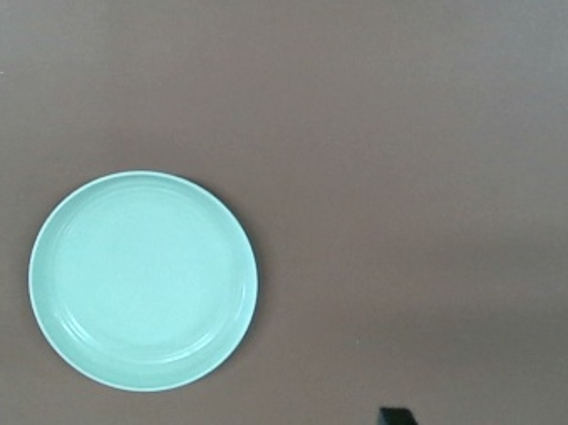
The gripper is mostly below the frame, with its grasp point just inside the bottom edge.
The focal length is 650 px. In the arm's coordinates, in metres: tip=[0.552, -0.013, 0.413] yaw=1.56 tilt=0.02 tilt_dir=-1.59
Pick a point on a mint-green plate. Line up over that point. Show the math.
Mint-green plate: pixel (143, 266)
Spot straight below the gripper: (226, 199)
Offset right in the image ≈ -0.075 m
Offset up in the image ≈ -0.060 m
Image right, in the arm's axes = (cos(yaw), sin(yaw)) = (cos(1.56), sin(1.56)) = (0.011, 1.000)
Image up, in the arm's axes = (-sin(yaw), cos(yaw)) = (-1.000, 0.011)
Move = offset right × image right + offset up × image up = -0.075 × (0.011, 1.000) + (-0.060) × (-1.000, 0.011) = (0.059, -0.076) m
Goal = tip + move = (0.552, -0.013) + (0.059, -0.076) = (0.611, -0.089) m
Distance to move = √(0.059² + (-0.076)²) = 0.096 m
Lined up before the move (within 0.02 m)? 0.096 ≥ 0.02, so no
